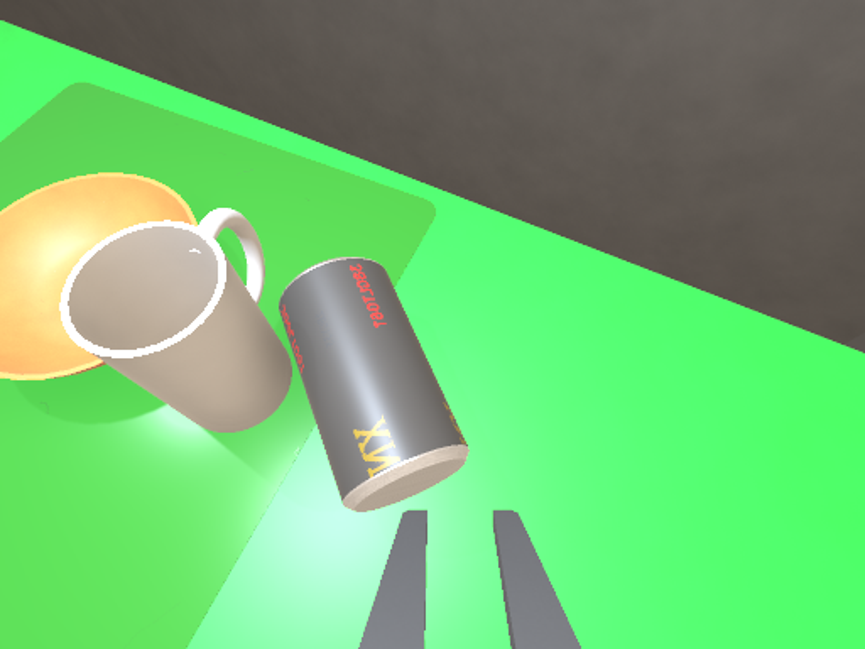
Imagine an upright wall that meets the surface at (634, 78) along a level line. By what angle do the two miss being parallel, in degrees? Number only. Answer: 0
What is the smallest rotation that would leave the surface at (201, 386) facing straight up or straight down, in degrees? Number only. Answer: 90
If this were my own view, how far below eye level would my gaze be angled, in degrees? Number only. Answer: 62
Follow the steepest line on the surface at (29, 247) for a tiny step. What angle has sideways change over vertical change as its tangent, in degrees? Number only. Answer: 45
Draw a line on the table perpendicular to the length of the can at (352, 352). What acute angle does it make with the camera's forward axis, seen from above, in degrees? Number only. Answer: 67
